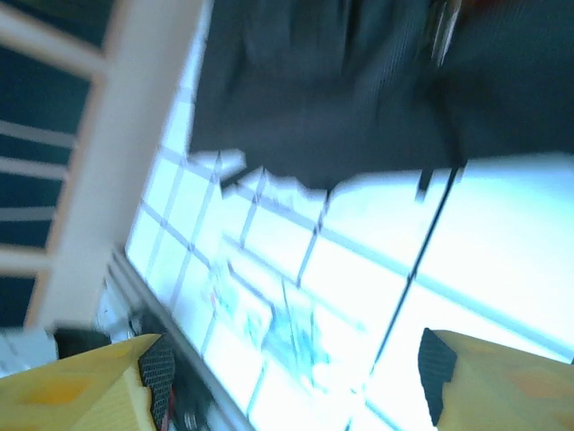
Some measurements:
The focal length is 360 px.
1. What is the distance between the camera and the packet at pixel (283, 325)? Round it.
33 cm
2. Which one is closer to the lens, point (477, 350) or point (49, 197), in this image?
point (477, 350)
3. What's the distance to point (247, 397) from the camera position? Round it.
35 cm
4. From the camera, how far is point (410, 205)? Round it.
26 cm
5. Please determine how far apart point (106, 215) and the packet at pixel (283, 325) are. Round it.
46 cm
